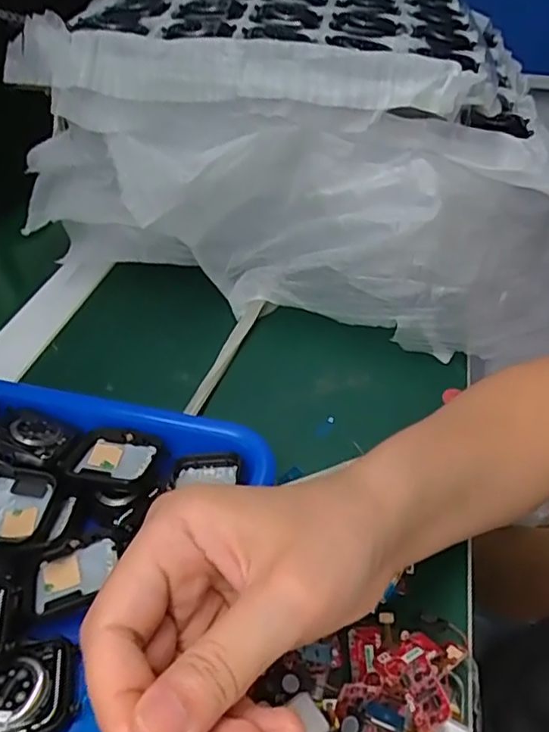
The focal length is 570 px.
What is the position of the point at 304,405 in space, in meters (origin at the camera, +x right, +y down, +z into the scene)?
(0.020, 0.025, 0.376)

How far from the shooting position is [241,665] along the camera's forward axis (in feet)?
0.541

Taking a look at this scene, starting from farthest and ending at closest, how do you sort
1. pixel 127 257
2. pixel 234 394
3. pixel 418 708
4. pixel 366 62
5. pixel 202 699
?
1. pixel 127 257
2. pixel 234 394
3. pixel 366 62
4. pixel 418 708
5. pixel 202 699

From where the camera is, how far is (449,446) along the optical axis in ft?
0.864

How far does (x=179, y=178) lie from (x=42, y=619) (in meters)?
0.250

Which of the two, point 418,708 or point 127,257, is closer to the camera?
point 418,708

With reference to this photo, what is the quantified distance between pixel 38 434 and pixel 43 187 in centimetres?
24.3

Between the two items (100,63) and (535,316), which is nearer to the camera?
(100,63)

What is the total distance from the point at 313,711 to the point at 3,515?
0.167 metres

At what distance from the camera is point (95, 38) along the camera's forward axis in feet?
1.146

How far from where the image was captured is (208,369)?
1.292 ft

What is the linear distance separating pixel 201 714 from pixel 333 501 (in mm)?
75

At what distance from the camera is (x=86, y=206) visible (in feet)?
1.418

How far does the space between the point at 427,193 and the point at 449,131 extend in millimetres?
42

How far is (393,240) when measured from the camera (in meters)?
0.363

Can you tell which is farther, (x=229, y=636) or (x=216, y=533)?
(x=216, y=533)

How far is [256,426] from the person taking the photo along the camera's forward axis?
37.1 cm

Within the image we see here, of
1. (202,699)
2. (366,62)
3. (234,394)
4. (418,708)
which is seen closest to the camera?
(202,699)

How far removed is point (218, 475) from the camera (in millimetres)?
296

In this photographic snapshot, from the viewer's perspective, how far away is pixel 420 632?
25.3 centimetres

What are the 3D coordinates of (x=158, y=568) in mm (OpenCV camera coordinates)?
(-35, 61, 181)

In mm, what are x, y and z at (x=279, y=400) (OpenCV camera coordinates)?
(4, 23, 382)

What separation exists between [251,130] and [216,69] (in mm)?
41
